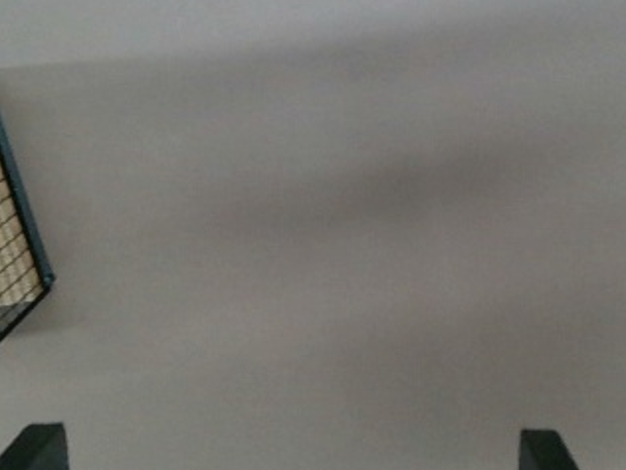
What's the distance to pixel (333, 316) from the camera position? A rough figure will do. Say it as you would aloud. Five hundred forty-five millimetres
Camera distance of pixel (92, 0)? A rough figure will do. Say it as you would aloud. Four hundred eighty-one millimetres
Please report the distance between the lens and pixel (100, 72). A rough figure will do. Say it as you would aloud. Four hundred ninety-eight millimetres
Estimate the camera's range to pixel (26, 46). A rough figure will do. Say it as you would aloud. Four hundred ninety-six millimetres
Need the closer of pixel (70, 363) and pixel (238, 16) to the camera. Pixel (238, 16)
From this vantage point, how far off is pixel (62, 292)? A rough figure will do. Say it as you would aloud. Five hundred fifty-eight millimetres
